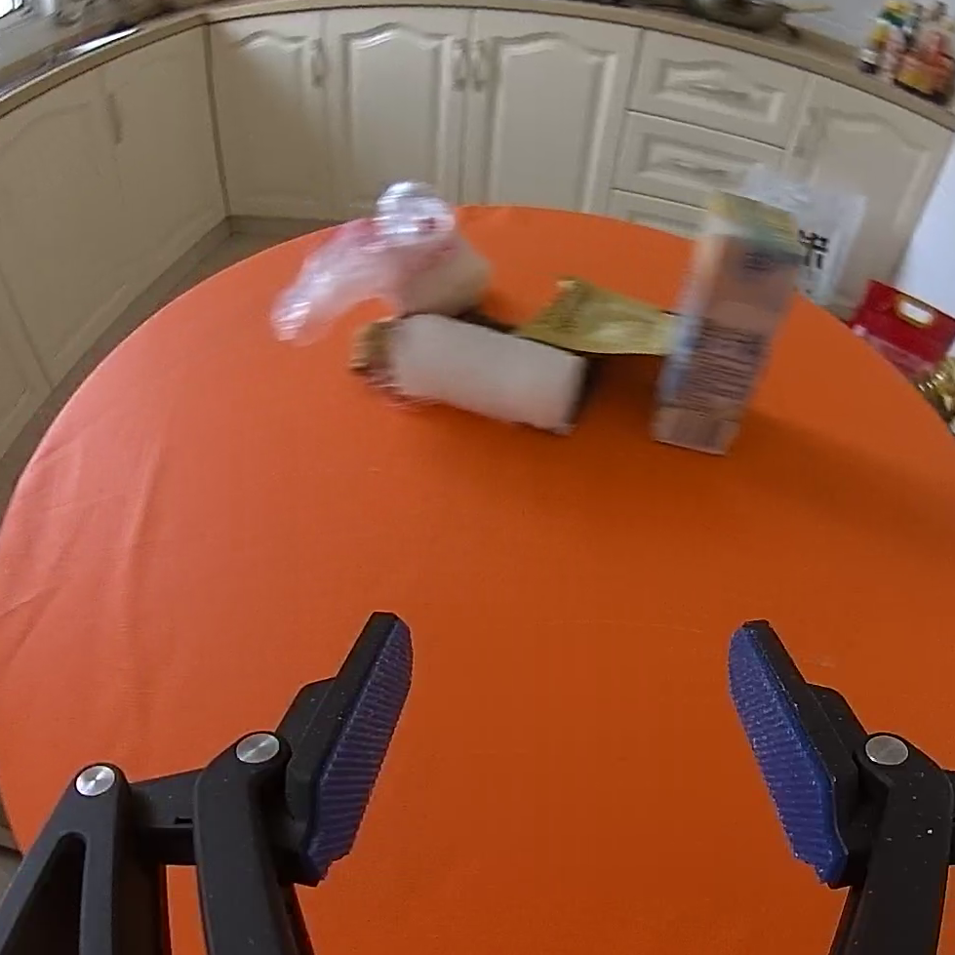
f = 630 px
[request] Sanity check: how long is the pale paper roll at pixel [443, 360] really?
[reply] 4.2 inches.
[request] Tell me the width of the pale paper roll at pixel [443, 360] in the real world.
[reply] 1.8 inches.
